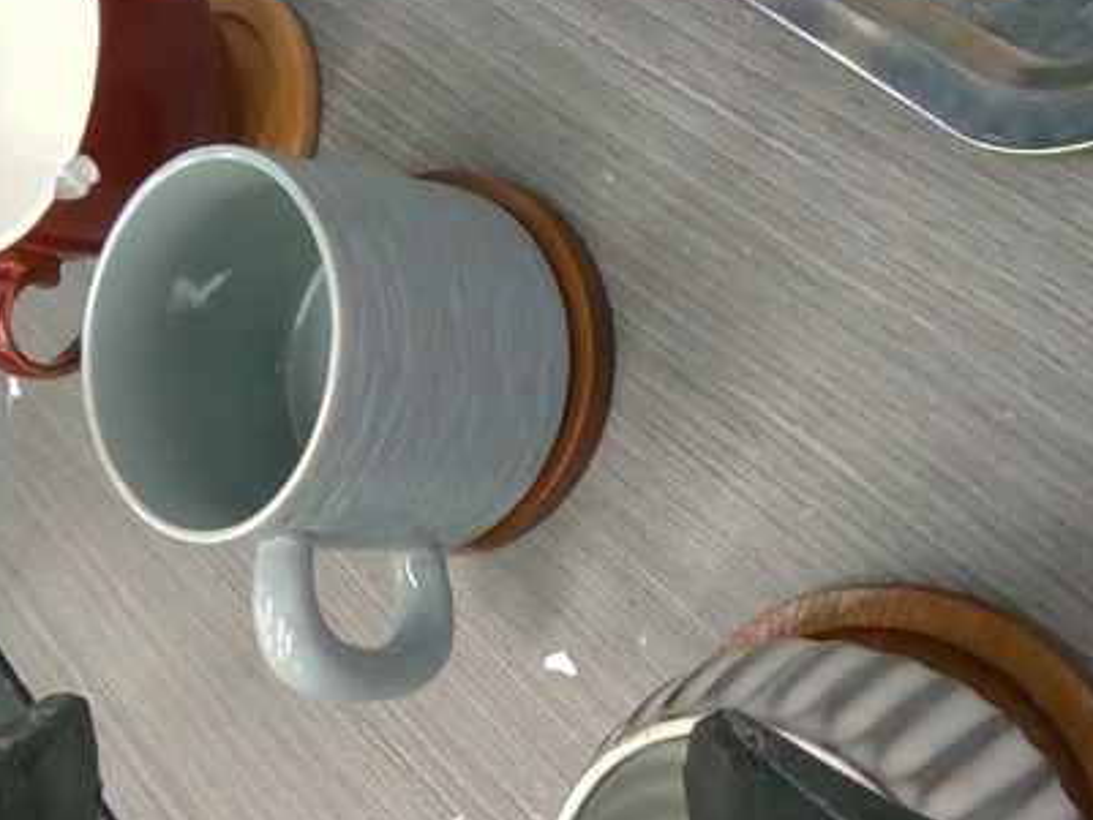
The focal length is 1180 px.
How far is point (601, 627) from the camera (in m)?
0.323
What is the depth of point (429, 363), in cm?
26.5
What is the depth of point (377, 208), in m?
0.265
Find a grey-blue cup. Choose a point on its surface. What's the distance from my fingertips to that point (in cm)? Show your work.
Where the fingertips would meet: at (390, 727), depth ≈ 14.9 cm
Grey-blue cup: at (295, 317), depth ≈ 35.4 cm
Ahead = object depth - fingertip depth = 35.4 - 14.9 = 20.5 cm
Right of the fingertips ≈ -3.2 cm
Down from the fingertips ≈ -9.8 cm
Distance = √(ahead² + right² + down²) = √(20.5² + (-3.2)² + (-9.8)²) = 22.9 cm
